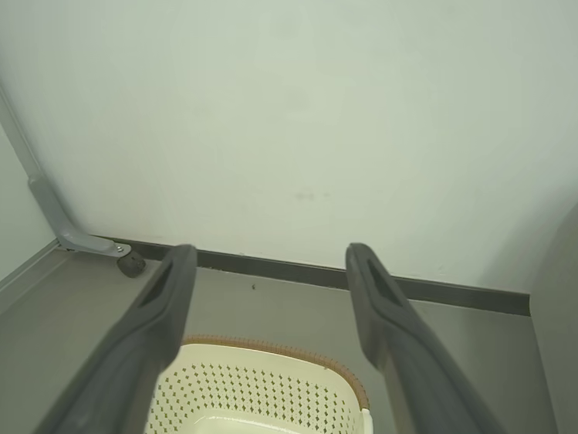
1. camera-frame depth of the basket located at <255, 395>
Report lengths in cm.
Somewhere near 52.3 centimetres.
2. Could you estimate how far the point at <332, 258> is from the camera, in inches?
Close to 28.6 inches.
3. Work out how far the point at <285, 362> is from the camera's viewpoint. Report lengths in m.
Its depth is about 0.475 metres.
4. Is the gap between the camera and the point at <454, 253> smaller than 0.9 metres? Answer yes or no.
Yes
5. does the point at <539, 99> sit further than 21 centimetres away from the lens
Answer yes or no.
Yes
